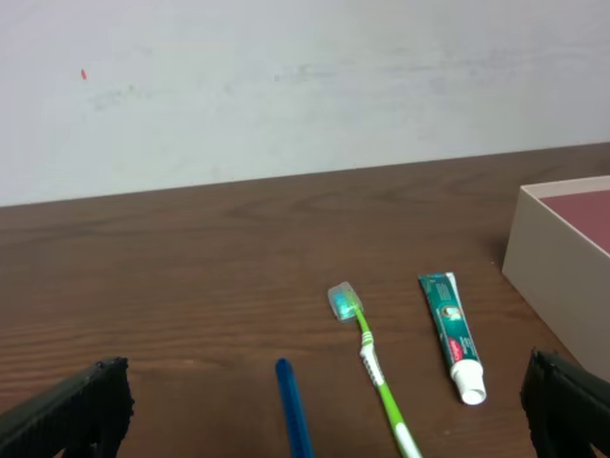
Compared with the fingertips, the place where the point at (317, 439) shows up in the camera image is lower.
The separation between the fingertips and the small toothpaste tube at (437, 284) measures 29.2 centimetres.
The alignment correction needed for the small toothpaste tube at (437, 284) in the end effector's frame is 10.6 centimetres to the right and 13.3 centimetres down.
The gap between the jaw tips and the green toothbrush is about 27.0 centimetres.
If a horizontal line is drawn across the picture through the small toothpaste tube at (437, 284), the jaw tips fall below it.
